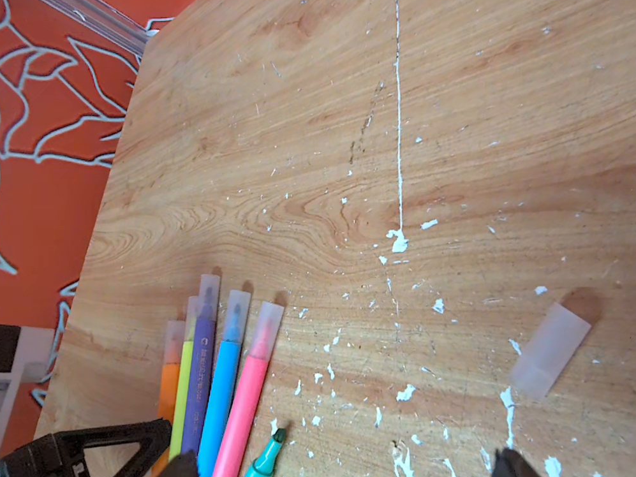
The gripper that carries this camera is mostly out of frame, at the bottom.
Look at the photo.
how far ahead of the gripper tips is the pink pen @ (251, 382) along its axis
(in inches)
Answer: Approximately 5.9 inches.
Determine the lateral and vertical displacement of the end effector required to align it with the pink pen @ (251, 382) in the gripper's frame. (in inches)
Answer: 2.4 inches left, 5.0 inches down.
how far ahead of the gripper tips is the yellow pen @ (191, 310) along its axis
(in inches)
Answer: Approximately 9.2 inches.
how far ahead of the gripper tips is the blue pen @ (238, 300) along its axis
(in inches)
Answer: Approximately 8.1 inches.
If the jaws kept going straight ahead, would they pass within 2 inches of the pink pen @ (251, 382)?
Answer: No.
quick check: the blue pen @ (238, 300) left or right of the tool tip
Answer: Left.
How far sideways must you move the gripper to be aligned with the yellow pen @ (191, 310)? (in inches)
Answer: 5.0 inches left.
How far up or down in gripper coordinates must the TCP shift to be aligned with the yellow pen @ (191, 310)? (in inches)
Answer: 5.2 inches down.
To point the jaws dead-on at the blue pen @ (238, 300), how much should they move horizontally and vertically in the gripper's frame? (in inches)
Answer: 3.1 inches left, 4.1 inches down.
